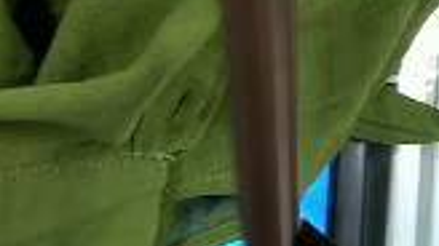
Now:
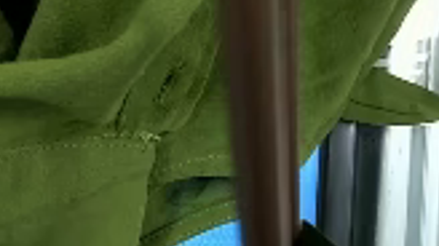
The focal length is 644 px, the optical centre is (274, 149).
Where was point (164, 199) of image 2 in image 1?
[176, 216]
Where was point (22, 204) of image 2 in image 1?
[38, 222]
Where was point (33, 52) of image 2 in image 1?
[51, 74]
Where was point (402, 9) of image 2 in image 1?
[413, 28]
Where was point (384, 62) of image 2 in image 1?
[395, 78]
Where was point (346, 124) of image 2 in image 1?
[356, 143]
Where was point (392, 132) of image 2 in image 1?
[401, 151]
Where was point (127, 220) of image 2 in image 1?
[139, 237]
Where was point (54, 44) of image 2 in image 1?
[71, 66]
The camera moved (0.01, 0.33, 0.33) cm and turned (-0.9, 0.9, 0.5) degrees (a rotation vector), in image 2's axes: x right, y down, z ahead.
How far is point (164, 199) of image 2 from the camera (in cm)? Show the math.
In image 1: (176, 216)
Lens distortion: small
Without the rotation = (176, 216) rotated by (0.9, -0.9, -0.5) degrees = (166, 207)
Shift in y = 207 - 199 = 8 px, too small to triangulate
Estimated depth ≈ 24.4 cm
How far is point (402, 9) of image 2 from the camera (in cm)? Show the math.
In image 1: (413, 28)
Lens distortion: small
Without the rotation = (413, 28) rotated by (0.9, -0.9, -0.5) degrees = (402, 17)
Shift in y = 17 - 9 = 8 px, too small to triangulate
Estimated depth ≈ 27.1 cm
